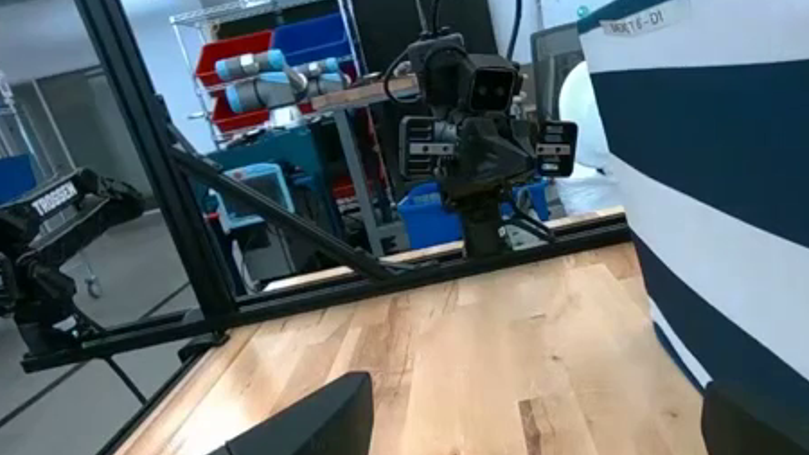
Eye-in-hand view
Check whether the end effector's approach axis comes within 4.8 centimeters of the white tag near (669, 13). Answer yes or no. No
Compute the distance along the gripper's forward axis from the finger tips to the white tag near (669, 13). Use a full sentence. Measured along the approach axis, the fingertips are short of the white tag near (669, 13) by 18.9 centimeters.
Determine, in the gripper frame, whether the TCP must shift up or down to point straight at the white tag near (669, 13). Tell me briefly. Go up.
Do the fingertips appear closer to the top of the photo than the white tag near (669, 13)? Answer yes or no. No.
